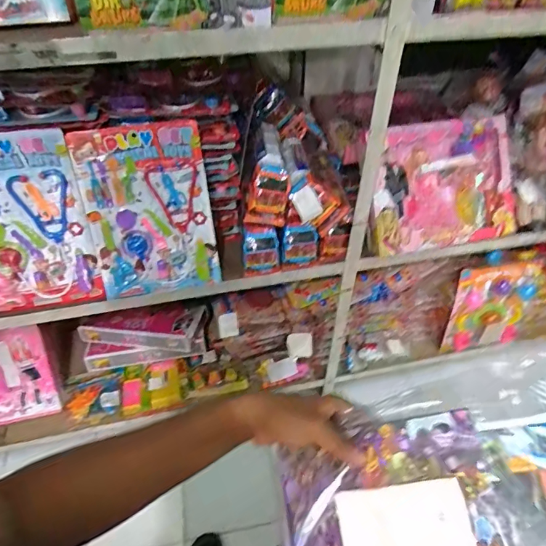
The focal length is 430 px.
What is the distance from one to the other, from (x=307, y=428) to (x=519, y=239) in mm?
1086

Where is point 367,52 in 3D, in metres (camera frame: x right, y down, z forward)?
(0.300, -0.698, 1.362)

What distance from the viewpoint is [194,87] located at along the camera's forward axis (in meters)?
1.008

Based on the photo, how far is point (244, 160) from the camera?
3.565 ft

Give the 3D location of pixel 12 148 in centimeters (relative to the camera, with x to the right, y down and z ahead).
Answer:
(-56.9, -27.2, 93.7)

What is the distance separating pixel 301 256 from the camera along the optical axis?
1109 mm

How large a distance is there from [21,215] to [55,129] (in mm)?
222

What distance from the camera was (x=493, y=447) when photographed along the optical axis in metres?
0.395

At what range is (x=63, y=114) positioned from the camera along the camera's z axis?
0.902m

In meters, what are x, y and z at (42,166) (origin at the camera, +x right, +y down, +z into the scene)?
(-0.506, -0.235, 0.944)

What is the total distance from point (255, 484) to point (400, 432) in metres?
1.063

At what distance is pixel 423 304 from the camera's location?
61.72 inches

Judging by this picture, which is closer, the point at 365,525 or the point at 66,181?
the point at 365,525

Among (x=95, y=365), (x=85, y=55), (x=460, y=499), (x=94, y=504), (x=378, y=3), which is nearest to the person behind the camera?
(x=460, y=499)

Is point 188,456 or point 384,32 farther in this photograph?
point 384,32

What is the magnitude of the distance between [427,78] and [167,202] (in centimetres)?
107.5

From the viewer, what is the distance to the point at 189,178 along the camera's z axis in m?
1.015

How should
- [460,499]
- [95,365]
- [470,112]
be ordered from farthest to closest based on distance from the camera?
[95,365] > [470,112] > [460,499]

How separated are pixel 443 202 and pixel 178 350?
3.179 ft

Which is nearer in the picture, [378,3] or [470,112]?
[378,3]

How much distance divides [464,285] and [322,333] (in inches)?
19.79

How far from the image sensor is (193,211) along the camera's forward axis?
3.407 ft

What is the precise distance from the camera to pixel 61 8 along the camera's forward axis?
2.496 feet
